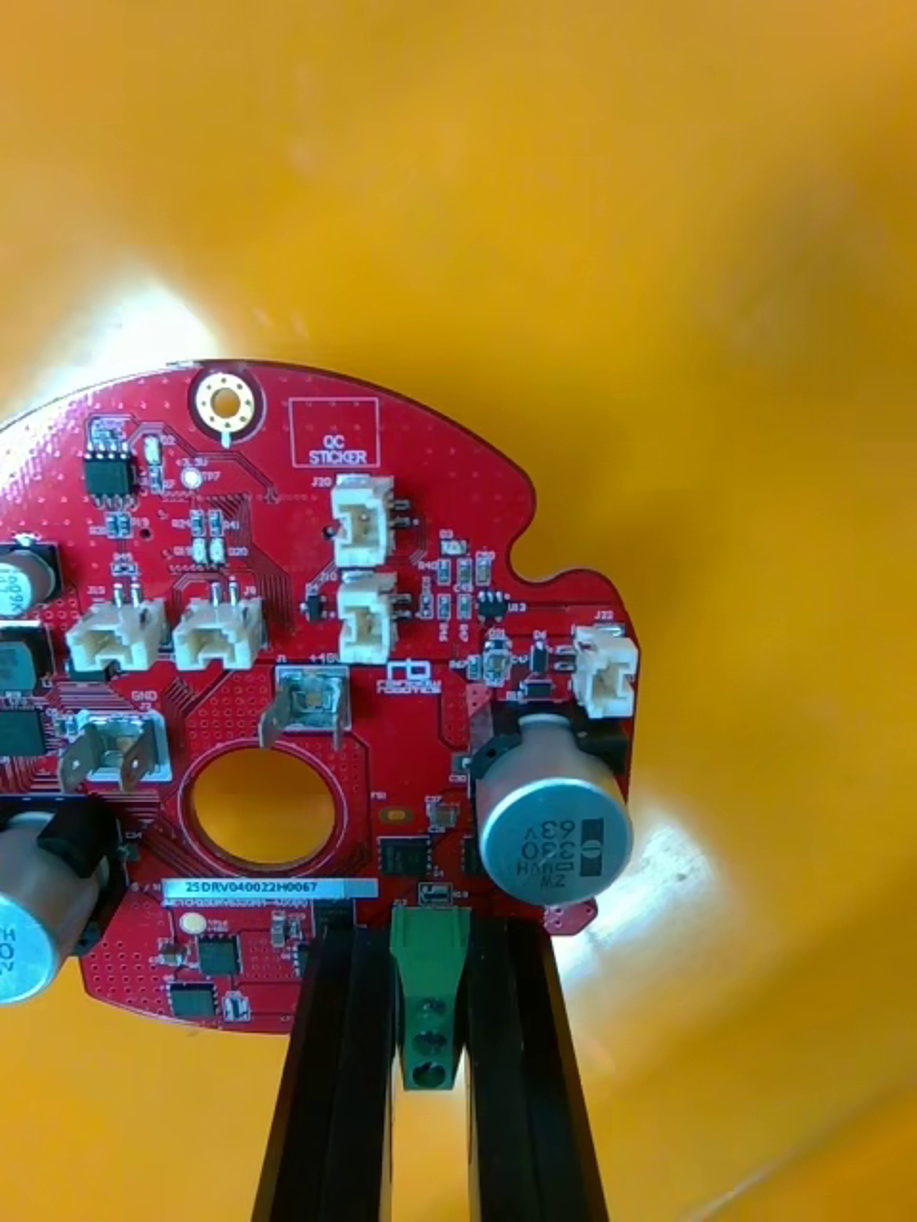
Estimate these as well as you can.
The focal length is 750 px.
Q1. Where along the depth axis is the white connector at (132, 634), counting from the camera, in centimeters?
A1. 9 centimeters, roughly.

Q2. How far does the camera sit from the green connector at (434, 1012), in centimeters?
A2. It's roughly 9 centimeters from the lens.

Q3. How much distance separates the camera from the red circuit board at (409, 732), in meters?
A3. Maybe 0.09 meters.

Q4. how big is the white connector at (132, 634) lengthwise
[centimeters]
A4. Maybe 1 centimeter.

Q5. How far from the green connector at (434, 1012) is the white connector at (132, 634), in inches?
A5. It comes to 2 inches.

